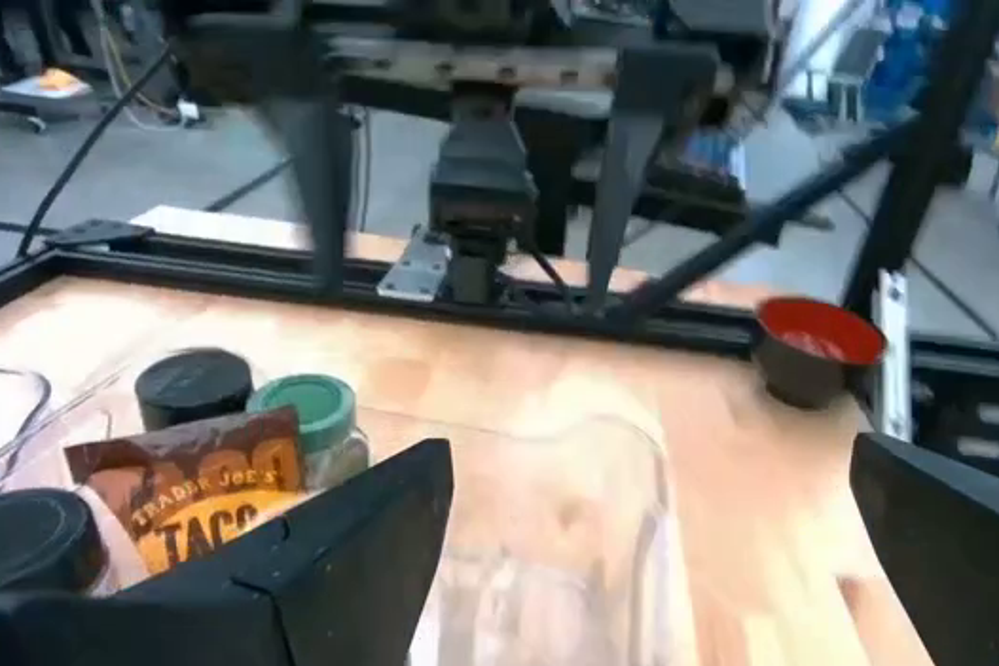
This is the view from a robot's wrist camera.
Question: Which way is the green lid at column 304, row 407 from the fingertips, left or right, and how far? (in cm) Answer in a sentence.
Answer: It comes to 13.9 cm to the left.

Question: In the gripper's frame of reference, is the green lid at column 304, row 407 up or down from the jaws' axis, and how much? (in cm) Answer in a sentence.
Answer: The gripper should go 6.3 cm down.

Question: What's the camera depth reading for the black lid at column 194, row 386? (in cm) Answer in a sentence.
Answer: I'd say 26.4 cm.

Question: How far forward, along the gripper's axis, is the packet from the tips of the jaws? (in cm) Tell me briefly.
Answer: 10.8 cm more.

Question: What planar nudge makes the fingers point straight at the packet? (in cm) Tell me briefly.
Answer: 16.7 cm to the left and 8.3 cm down.

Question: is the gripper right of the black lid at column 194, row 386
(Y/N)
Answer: Y

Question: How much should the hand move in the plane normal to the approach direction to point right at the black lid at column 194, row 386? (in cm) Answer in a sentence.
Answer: Move the gripper 18.3 cm to the left and 5.0 cm down.

